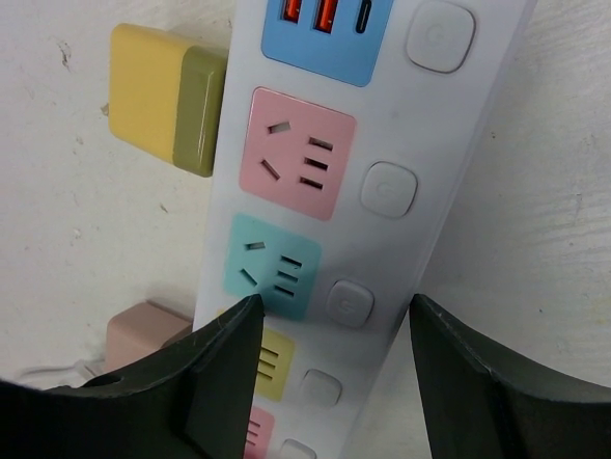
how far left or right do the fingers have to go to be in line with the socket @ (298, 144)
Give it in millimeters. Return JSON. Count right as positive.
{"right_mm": -12}
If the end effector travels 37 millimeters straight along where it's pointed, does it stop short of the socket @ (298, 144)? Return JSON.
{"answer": false}
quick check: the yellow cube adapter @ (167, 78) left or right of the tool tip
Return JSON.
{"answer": "left"}
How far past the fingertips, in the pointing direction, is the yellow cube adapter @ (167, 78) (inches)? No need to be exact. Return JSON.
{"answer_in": 2}
